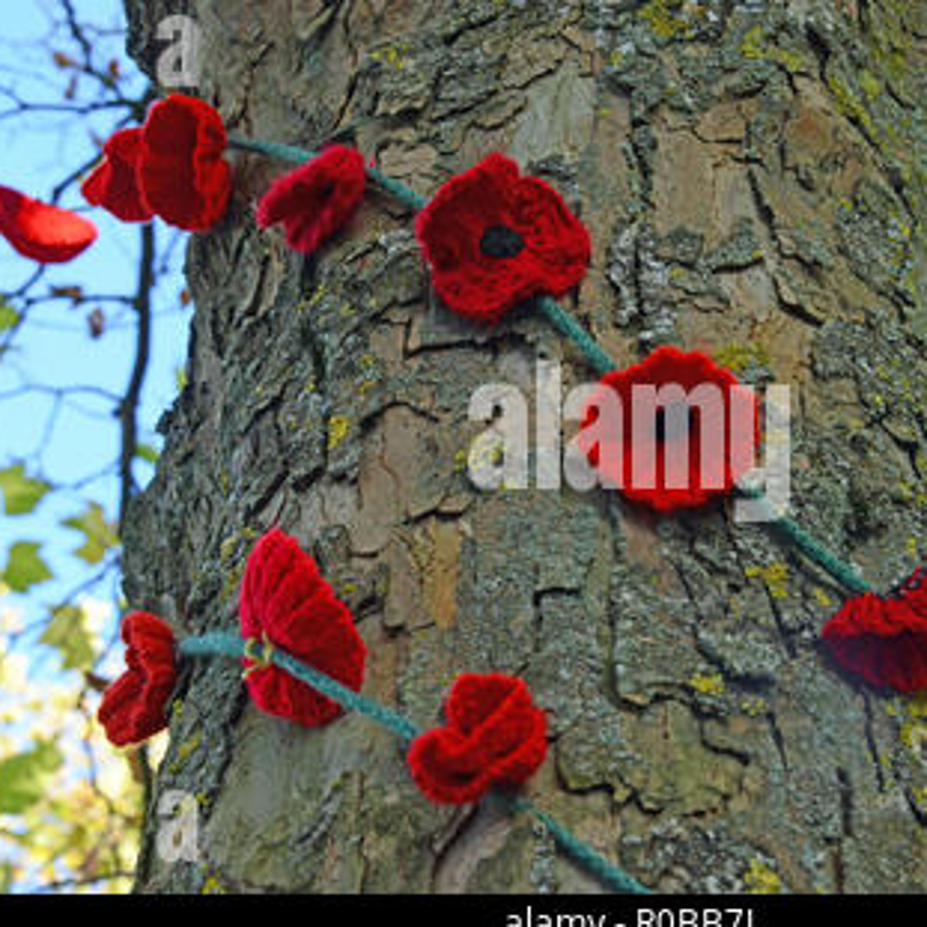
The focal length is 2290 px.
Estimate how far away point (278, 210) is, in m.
1.093
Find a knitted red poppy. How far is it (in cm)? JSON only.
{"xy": [296, 630], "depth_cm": 95.3}
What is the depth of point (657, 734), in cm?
93.1
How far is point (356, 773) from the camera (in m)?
0.933
